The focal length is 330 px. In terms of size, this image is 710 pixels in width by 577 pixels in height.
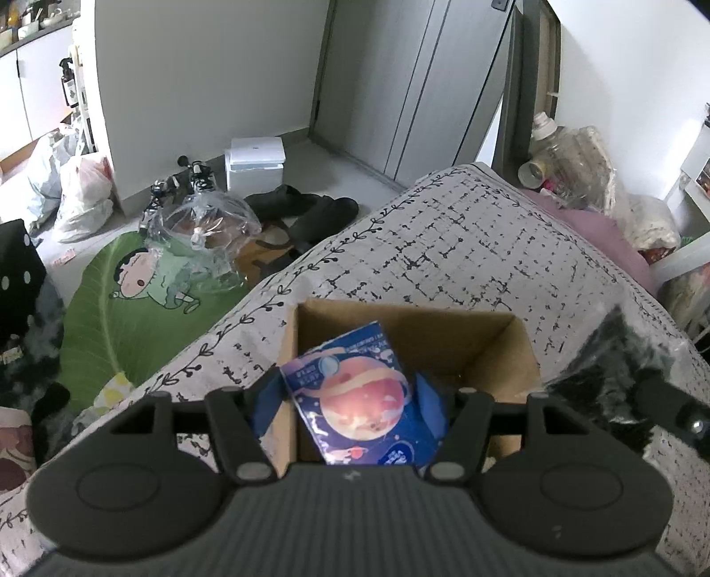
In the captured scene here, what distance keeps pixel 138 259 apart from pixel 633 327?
118.6 cm

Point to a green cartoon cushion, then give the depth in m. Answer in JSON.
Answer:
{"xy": [142, 292], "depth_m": 0.786}

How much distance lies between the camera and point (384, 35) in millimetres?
940

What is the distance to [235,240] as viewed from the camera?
923mm

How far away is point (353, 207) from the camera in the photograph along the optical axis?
1.097 metres

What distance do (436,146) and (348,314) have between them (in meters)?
1.109

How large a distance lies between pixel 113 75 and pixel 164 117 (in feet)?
0.867

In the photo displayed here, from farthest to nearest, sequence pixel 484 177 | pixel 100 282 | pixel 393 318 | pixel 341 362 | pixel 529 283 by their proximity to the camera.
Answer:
pixel 100 282 > pixel 484 177 > pixel 529 283 > pixel 393 318 > pixel 341 362

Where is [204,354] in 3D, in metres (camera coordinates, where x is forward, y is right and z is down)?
(0.249, -0.119, 0.048)

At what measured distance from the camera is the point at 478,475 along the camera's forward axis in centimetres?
5.8

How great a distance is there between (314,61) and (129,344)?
128.3cm

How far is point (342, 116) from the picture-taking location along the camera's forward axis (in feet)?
4.214

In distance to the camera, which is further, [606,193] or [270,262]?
[270,262]

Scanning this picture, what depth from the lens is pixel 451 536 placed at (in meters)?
0.041

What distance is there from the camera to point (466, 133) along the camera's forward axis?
1001 millimetres

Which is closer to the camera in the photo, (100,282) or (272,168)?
(100,282)

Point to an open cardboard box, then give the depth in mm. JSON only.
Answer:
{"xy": [422, 323], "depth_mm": 210}

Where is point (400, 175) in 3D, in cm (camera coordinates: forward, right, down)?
(127.4, 20.3, -49.3)

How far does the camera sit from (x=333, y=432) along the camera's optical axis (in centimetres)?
12.7

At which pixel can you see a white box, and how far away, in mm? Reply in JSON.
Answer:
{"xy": [254, 161], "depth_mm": 1022}

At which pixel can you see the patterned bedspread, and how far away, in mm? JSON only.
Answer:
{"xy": [466, 248], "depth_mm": 390}
